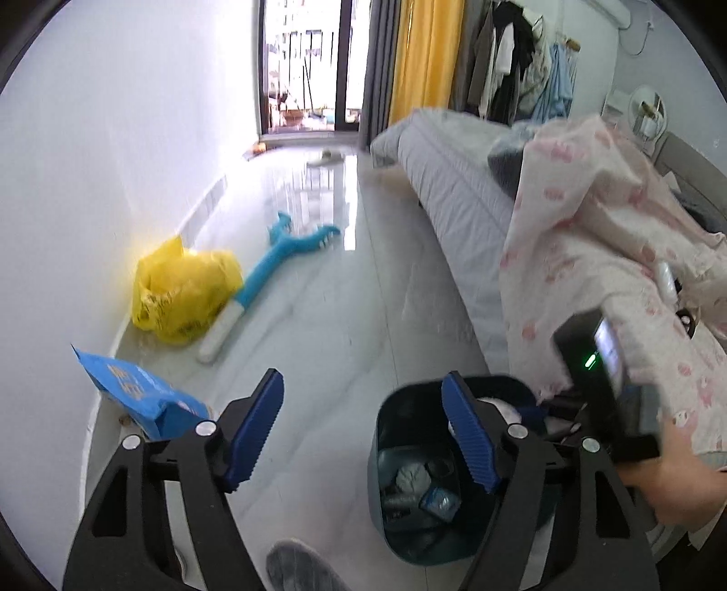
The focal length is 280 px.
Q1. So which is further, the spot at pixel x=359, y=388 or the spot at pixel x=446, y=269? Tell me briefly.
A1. Probably the spot at pixel x=446, y=269.

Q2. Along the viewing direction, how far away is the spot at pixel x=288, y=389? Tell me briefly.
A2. Maybe 591 mm.

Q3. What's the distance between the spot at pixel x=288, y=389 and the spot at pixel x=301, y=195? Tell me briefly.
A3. It comes to 923 mm.

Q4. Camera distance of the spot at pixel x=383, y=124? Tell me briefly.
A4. Roughly 1546 mm from the viewpoint.

